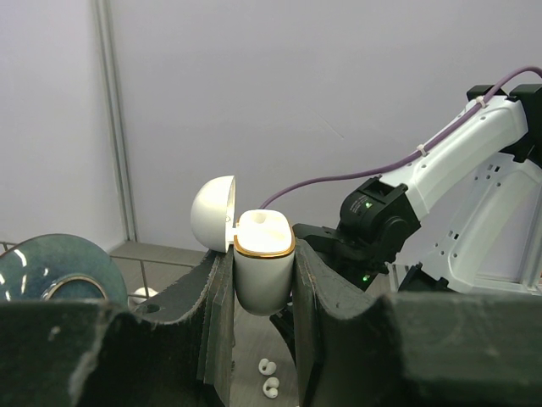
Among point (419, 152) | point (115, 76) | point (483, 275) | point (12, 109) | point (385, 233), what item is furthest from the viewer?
point (115, 76)

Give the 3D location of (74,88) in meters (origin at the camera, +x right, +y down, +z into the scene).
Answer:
(-0.451, -0.266, 0.751)

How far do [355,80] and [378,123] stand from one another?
10.3cm

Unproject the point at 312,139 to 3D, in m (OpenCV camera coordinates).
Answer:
(0.093, -0.151, 0.767)

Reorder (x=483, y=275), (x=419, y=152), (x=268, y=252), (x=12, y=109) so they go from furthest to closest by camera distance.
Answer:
1. (x=483, y=275)
2. (x=12, y=109)
3. (x=419, y=152)
4. (x=268, y=252)

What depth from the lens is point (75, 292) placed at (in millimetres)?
415

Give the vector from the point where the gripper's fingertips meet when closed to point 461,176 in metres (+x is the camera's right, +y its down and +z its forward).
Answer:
(0.231, -0.052, 0.247)

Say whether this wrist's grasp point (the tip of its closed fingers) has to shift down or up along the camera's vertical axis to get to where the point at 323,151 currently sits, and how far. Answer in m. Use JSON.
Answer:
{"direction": "up", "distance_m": 0.142}

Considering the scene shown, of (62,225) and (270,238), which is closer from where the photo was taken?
(270,238)

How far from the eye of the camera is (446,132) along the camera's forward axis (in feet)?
1.303

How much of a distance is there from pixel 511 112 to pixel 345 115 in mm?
381

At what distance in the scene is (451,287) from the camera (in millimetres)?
444

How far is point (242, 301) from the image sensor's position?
0.122 meters

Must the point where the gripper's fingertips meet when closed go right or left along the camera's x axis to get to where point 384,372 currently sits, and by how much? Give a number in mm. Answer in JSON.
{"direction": "right", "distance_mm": 16}

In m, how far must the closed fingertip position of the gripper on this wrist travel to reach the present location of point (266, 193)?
0.686

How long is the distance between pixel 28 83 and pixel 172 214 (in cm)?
43.4

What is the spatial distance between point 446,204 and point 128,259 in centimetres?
77.1

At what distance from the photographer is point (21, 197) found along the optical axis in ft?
2.158

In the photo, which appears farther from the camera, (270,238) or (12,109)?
(12,109)

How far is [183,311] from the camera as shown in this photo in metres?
0.069

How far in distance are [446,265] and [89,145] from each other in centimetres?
80.9

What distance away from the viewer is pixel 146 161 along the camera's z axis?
2.942 ft

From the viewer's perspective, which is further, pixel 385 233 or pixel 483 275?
pixel 483 275

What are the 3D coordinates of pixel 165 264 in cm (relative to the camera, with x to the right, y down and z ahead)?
(-26.0, 14.6, 81.2)

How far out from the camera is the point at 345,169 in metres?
0.767

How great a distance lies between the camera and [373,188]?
405 mm

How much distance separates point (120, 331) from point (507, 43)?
2.670 feet
